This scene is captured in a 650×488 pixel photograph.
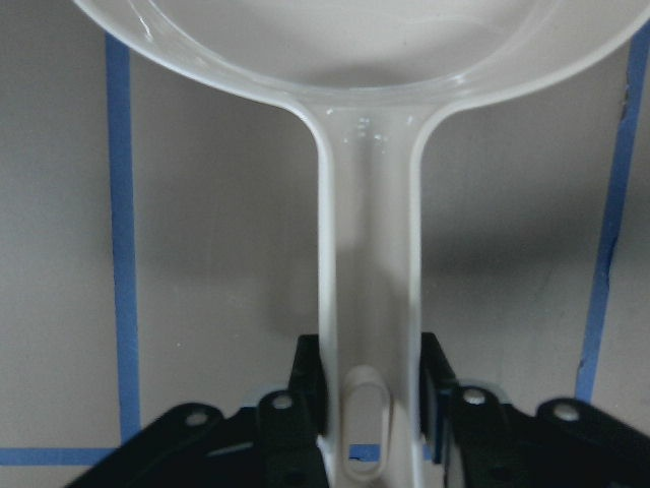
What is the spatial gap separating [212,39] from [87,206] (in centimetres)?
9.5

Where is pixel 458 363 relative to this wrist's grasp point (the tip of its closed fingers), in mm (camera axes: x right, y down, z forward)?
(53, 24, 87)

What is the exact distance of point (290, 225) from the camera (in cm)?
22.6

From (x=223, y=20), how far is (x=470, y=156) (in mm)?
124

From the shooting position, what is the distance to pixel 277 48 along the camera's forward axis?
0.190 metres

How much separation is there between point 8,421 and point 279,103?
8.32 inches

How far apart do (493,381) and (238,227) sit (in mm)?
154

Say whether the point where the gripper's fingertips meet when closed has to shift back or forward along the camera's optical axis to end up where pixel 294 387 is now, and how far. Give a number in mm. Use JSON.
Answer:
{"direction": "back", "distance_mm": 42}

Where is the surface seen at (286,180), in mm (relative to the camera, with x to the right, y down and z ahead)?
(-22, -29, 222)

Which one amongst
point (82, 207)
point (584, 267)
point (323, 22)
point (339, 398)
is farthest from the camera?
point (584, 267)

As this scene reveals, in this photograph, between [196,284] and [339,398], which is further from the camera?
[196,284]

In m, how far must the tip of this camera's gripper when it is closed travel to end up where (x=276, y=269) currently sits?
0.084

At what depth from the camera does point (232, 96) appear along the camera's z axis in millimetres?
212

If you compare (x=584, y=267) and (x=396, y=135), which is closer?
(x=396, y=135)

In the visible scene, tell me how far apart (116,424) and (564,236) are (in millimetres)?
243

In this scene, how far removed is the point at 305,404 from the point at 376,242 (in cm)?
6.0

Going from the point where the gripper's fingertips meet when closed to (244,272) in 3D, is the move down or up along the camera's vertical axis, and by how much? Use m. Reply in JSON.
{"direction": "up", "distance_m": 0.024}

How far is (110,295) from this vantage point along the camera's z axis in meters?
0.224

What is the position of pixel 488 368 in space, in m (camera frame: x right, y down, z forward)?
(0.081, 0.066, 0.248)

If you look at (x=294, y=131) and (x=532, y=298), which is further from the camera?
(x=532, y=298)

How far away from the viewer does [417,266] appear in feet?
0.467

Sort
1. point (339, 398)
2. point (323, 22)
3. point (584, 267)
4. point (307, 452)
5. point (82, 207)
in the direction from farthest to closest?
point (584, 267) > point (82, 207) > point (323, 22) > point (339, 398) > point (307, 452)

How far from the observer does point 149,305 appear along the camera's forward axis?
0.227 metres

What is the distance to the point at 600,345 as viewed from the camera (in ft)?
0.826

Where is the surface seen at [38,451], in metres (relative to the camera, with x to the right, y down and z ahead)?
(-0.147, 0.104, 0.235)

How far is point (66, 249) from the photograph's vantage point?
0.219m

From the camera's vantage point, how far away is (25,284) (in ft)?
0.721
